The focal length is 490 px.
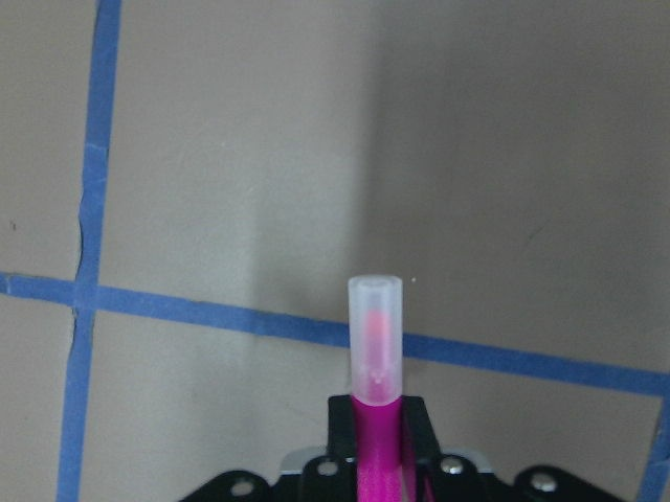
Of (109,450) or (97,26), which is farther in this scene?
(109,450)

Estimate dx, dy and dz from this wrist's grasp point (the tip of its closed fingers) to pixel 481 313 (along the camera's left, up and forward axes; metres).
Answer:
(-0.044, 0.034, 0.031)

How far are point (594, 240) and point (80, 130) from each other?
20.1 cm

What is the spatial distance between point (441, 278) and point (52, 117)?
16.1 cm

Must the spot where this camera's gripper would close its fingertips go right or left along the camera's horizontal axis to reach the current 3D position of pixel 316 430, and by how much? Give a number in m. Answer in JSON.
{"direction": "left", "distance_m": 0.021}

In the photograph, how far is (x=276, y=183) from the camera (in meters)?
0.186

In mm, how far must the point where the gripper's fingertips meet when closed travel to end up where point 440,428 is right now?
51

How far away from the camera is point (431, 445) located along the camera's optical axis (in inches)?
4.85

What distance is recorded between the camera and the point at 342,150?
183mm

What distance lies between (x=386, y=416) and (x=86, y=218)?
0.448 feet

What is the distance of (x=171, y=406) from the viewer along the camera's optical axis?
199 millimetres

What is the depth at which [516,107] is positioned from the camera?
0.180 m

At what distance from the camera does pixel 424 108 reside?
0.593 ft

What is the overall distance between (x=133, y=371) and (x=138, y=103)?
0.106m

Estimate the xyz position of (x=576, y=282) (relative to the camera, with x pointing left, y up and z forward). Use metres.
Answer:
(-0.093, -0.012, 0.189)

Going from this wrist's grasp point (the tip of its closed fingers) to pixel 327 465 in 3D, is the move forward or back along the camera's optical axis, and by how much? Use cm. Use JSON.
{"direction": "back", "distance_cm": 4.5}

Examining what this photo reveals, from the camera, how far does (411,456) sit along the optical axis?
0.120 meters

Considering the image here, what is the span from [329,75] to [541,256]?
10.6 cm

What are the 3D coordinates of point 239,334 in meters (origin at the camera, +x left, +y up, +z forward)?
(0.039, -0.033, 0.194)

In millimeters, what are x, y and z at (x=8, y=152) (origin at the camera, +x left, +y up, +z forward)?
(127, 39, 187)

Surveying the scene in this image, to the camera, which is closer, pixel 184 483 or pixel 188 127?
pixel 188 127

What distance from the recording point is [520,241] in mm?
187

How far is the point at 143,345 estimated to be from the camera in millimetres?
196

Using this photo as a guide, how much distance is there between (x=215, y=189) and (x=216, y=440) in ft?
0.339
